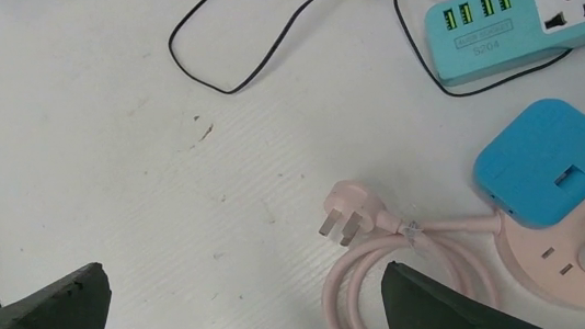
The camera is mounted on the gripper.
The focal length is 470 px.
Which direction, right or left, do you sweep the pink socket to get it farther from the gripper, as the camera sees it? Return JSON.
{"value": "right"}
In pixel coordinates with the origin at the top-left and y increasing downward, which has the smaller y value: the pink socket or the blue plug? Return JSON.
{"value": "the blue plug"}
